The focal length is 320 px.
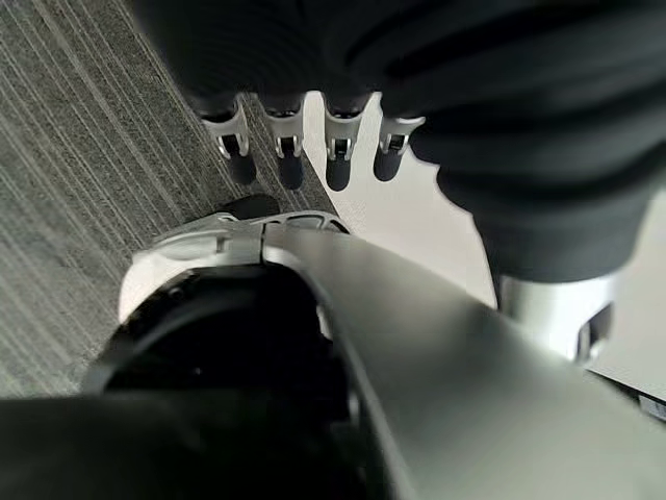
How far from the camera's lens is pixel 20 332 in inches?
21.65

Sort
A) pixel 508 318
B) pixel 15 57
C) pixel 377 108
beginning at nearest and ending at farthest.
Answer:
pixel 508 318, pixel 377 108, pixel 15 57

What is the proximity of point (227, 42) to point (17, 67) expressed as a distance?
2.368 feet

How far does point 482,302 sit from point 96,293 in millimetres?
673

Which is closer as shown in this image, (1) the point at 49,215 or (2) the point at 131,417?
(2) the point at 131,417

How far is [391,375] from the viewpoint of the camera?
0.198 feet

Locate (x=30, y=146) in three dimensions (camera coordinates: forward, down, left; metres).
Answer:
(0.523, -0.195, 0.496)

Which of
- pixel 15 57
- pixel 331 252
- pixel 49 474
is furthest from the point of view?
pixel 15 57

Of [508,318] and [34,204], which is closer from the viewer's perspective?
[508,318]

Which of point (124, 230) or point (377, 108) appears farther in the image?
point (124, 230)

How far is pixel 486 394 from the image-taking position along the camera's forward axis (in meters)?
0.058

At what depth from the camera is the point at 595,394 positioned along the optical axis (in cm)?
6.1

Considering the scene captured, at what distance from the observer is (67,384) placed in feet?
1.894

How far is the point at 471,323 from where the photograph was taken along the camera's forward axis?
0.238ft

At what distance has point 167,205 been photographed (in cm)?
58.3

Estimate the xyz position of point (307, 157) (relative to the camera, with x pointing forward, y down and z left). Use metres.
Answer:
(0.653, -0.220, 0.064)

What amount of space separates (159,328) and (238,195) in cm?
56.4

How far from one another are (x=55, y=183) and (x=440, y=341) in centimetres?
69.3

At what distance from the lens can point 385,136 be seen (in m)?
0.139

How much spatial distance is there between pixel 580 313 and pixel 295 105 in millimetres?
124

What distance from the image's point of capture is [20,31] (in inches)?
19.71

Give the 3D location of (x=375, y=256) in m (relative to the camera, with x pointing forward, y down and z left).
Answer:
(0.095, -0.003, -0.010)
